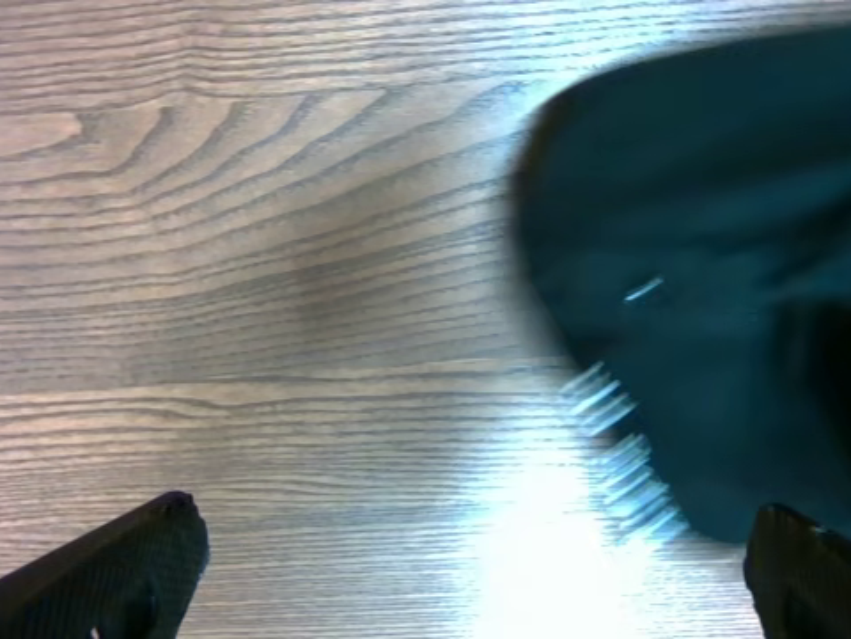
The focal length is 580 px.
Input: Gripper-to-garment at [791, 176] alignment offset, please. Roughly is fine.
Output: right: 136mm, up: 19mm
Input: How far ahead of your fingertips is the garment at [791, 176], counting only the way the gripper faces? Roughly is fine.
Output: 180mm
